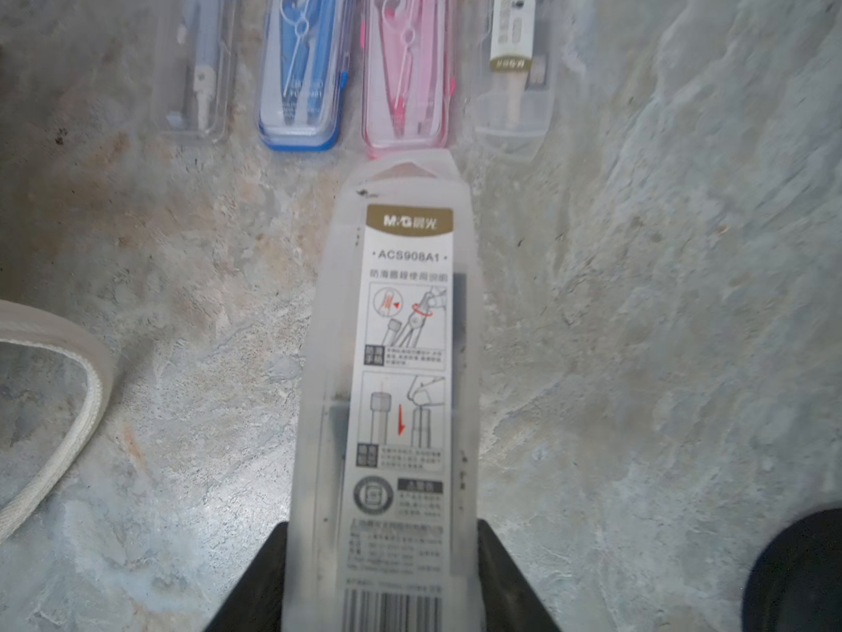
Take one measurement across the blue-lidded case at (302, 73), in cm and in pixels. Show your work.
True size ≈ 5.2 cm
Edge pixels: (261, 71), (346, 77)
Size in pixels = √((346 - 261)² + (77 - 71)²) = 85 px
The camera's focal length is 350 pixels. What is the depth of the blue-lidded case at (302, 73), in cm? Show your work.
Depth = focal length · true size / size in pixels = 350 · 5.2 / 85 = 21.4 cm
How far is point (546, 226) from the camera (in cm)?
20.6
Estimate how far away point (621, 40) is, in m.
0.21
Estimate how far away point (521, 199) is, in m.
0.21
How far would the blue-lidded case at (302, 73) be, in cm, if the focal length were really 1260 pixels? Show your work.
Depth = focal length · true size / size in pixels = 1260 · 5.2 / 85 = 77.1 cm
